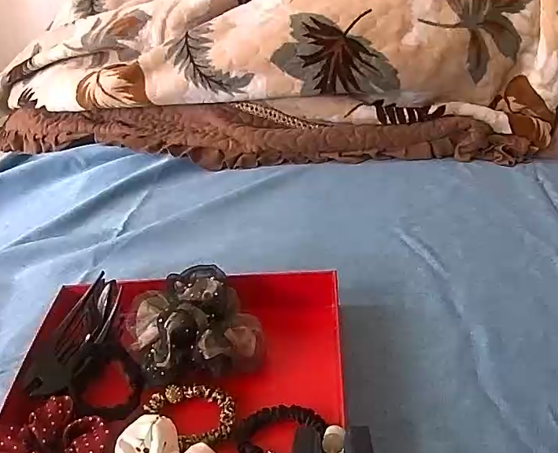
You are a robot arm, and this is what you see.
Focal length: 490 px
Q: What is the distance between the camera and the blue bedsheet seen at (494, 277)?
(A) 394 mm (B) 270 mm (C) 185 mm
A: (A) 394 mm
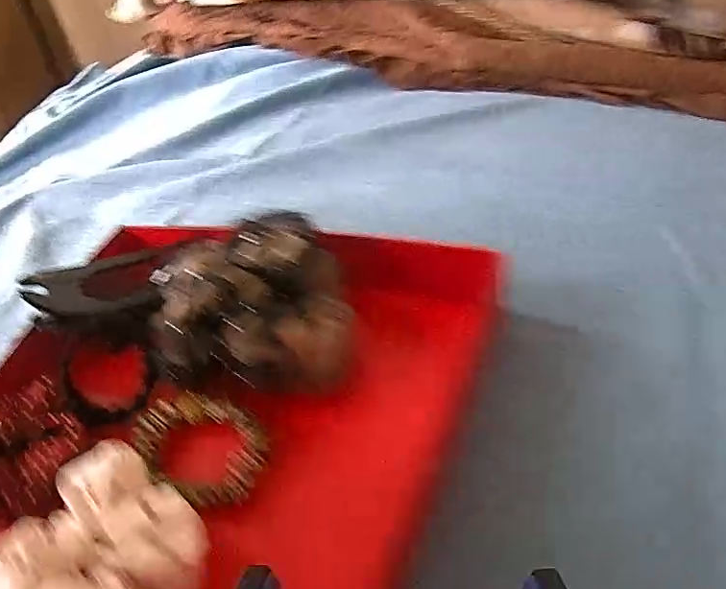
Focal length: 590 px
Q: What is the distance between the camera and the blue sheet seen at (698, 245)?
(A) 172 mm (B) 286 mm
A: (B) 286 mm
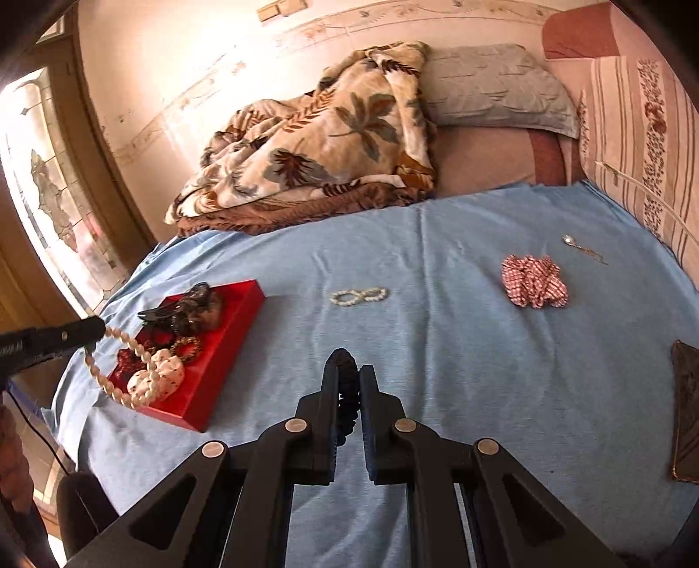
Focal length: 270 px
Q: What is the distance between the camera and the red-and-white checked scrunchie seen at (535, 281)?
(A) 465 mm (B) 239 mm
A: (B) 239 mm
